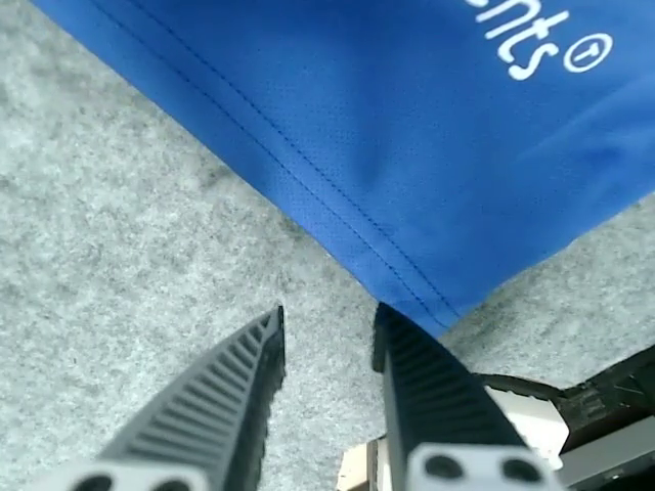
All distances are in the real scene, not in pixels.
Input: What distance is there between point column 596, row 292 and point column 482, row 436? Answer in a sentence.
Output: Measured in 3D, the distance from point column 596, row 292 to point column 482, row 436 is 14.5 cm.
Input: what is distance of point column 323, row 337 to the camera
Tell me briefly.
Output: The depth of point column 323, row 337 is 18.8 cm.
Input: I'm trying to tell which is farther from the camera, point column 592, row 197 or point column 596, row 292. Answer in a sentence.
Output: In this photo, of point column 592, row 197 and point column 596, row 292, the more distant one is point column 596, row 292.
Input: Estimate the distance between the camera and point column 482, row 436. Answer in a sentence.
Output: Point column 482, row 436 appears at a camera distance of 8.6 cm.
Input: What's the camera's distance to point column 430, row 135? Tell me briefly.
Output: The depth at point column 430, row 135 is 14.3 cm.
Input: How far is point column 377, row 281 from where the picture was taken? Answer in a sentence.
Output: Relative to the camera, point column 377, row 281 sits at a depth of 17.0 cm.
